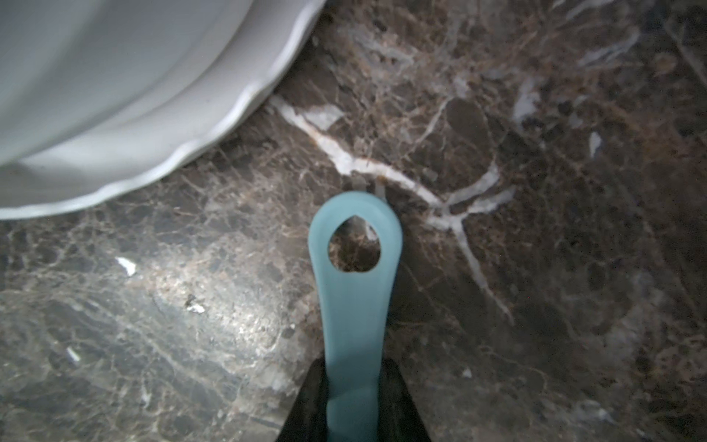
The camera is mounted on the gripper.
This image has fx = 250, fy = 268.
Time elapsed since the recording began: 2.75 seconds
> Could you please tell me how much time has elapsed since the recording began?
2.75 seconds
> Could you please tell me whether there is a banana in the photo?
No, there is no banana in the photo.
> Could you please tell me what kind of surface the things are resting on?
A brown marble-patterned surface
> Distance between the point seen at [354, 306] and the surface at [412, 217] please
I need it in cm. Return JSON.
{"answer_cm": 3.7}
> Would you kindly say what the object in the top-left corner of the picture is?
It is a white, dish-like object with a wavy rim.
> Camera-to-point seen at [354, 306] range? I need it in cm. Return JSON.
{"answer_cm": 8.3}
